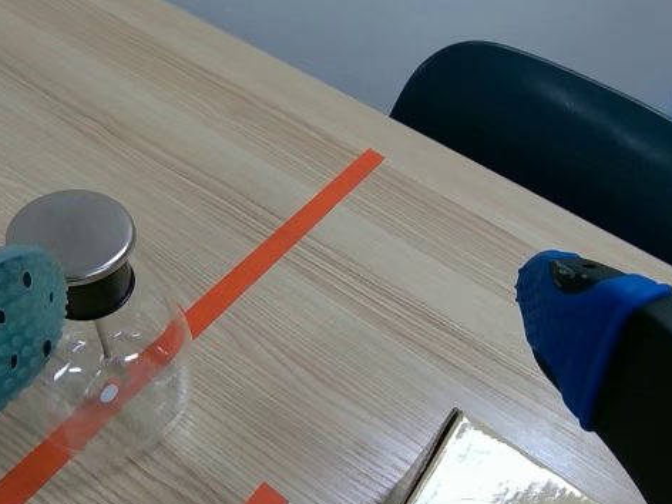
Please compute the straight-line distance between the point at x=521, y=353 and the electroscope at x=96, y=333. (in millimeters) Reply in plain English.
Measured point to point, the point at x=521, y=353 and the electroscope at x=96, y=333 are 300 mm apart.

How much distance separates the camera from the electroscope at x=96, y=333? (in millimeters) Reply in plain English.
From where the picture was taken, the electroscope at x=96, y=333 is about 256 mm away.

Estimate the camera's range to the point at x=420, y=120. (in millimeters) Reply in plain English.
The point at x=420, y=120 lies at roughly 613 mm from the camera.

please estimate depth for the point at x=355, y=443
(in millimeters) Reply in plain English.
The depth of the point at x=355, y=443 is 349 mm.

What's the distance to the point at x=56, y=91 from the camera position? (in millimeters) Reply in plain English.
The point at x=56, y=91 lies at roughly 537 mm from the camera.

